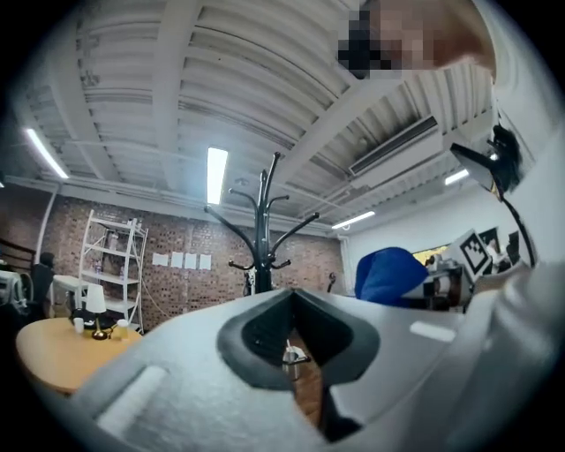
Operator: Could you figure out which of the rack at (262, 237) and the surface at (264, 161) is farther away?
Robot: the surface at (264, 161)
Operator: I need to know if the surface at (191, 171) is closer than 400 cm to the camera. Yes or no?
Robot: Yes
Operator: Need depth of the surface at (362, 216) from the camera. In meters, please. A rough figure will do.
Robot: I'd say 2.68 m.
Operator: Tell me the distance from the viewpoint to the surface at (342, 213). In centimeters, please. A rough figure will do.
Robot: It's roughly 366 cm from the lens.
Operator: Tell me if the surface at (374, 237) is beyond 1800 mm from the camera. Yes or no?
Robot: Yes
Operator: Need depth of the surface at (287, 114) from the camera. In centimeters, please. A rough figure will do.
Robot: Around 123 cm.
